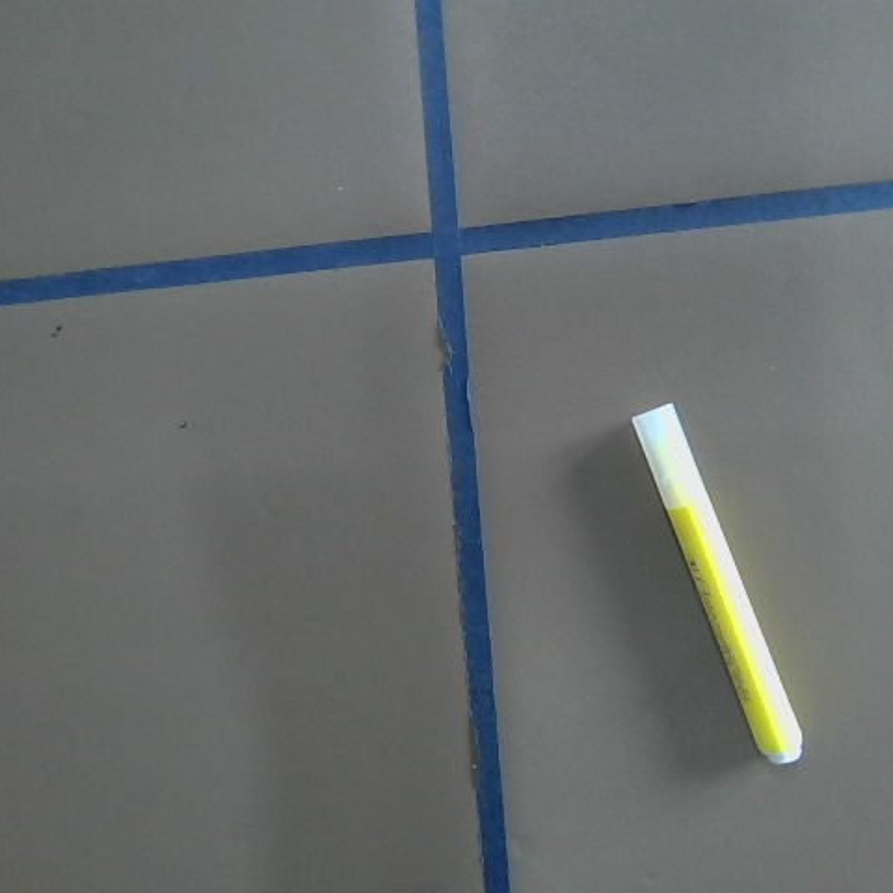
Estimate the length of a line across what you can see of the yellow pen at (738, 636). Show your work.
Actual span ≈ 13.4 cm
Opposite edges: (651, 412), (788, 762)
Span in the image = sqrt((788 - 651)^2 + (762 - 412)^2) = 376 px
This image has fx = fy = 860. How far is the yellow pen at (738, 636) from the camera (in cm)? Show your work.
Depth = focal length * actual span / span in the image = 860 * 13.4 / 376 = 30.6 cm
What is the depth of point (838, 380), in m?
0.311
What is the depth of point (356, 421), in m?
0.331
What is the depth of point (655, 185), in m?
0.317
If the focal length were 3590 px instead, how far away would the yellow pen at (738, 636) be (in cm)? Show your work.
Depth = focal length * actual span / span in the image = 3590 * 13.4 / 376 = 127.9 cm
